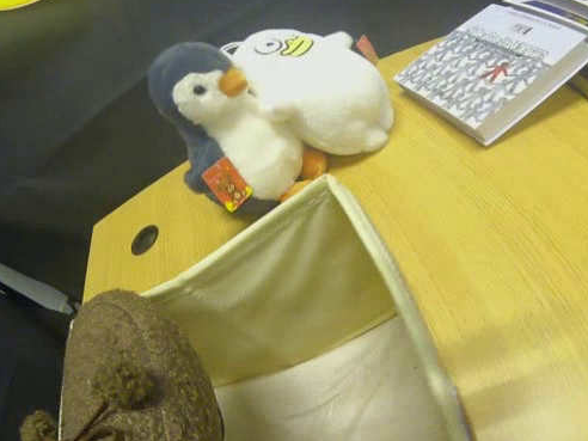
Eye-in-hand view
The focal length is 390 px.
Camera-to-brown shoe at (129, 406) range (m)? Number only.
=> 0.114
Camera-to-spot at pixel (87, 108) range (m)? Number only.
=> 0.616
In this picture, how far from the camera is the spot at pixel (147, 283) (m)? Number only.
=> 0.488
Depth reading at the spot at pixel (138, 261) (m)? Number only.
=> 0.526
